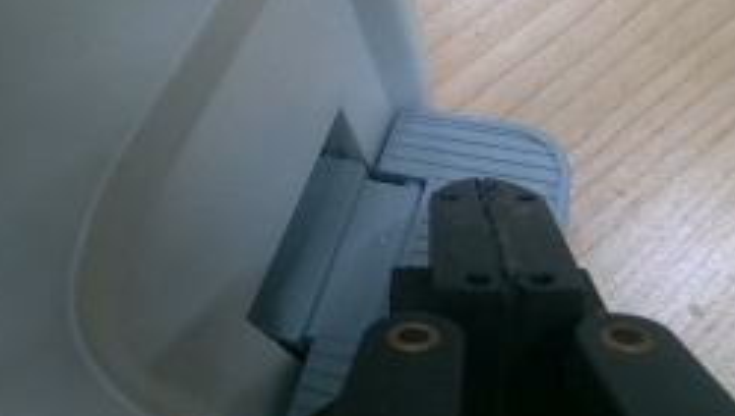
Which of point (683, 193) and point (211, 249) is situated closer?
point (211, 249)

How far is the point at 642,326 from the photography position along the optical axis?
0.071 meters

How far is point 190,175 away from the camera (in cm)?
8.0

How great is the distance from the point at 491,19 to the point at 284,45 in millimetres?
82

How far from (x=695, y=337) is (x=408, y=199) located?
0.057m

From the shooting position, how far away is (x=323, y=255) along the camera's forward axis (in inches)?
4.66

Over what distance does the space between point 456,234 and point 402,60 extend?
0.161 ft

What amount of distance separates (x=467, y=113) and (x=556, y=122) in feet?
0.065

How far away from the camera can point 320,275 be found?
0.361 feet

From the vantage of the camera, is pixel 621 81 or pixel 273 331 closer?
pixel 273 331

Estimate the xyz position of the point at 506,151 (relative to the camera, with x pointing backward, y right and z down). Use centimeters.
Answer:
(-11.9, 2.6, -1.1)

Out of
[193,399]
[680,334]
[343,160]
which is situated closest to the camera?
[193,399]

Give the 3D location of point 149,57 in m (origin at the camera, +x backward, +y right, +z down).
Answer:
(-0.068, -0.022, -0.016)

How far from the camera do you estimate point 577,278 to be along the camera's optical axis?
7.7cm

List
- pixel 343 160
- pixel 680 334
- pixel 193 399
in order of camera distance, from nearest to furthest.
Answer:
1. pixel 193 399
2. pixel 680 334
3. pixel 343 160

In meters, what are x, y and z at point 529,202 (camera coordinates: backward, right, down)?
(-0.096, 0.025, -0.001)

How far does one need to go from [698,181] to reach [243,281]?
0.290ft

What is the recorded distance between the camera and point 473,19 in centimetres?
15.8

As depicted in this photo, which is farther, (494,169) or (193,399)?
(494,169)

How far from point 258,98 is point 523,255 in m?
0.041

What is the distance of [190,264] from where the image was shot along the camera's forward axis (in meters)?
0.085

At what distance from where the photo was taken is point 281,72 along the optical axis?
3.57 inches

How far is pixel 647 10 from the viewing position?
0.474 feet
